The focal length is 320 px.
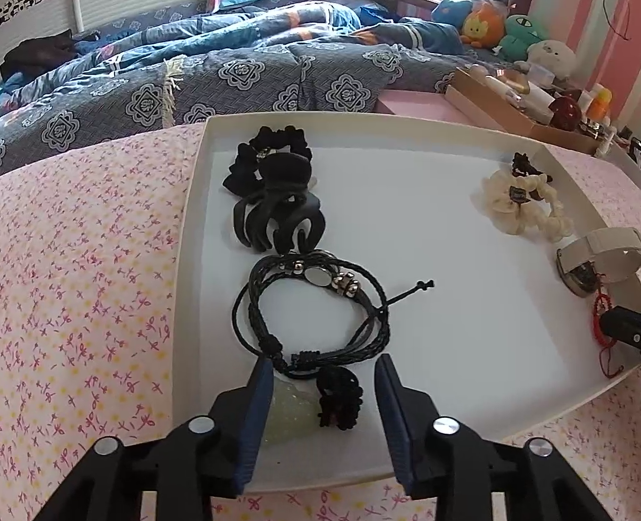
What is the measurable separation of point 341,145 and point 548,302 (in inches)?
7.83

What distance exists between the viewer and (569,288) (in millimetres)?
193

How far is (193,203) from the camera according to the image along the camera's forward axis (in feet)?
0.557

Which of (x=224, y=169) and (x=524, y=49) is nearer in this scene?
(x=224, y=169)

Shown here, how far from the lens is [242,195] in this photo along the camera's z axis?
20.7 cm

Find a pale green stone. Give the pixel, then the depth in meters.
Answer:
[293,411], 0.125 meters

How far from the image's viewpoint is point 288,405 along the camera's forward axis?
0.126 metres

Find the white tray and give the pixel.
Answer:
[196,286]

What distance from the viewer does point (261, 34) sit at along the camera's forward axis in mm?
912

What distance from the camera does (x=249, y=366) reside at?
0.143 m

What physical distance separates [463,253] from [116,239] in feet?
0.746

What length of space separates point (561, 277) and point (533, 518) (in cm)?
21.3

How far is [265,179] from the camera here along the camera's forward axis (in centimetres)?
17.8

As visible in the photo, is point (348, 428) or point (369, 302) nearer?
point (348, 428)

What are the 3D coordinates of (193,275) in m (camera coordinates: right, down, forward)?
(-0.065, 0.007, 0.157)

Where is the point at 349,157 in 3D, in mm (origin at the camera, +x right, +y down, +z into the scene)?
(23, -82, 249)

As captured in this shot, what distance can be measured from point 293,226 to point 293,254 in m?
0.014

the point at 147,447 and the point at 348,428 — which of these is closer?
the point at 147,447

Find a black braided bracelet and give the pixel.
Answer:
[312,313]

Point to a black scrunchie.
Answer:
(270, 152)

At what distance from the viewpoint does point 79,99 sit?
0.415 metres
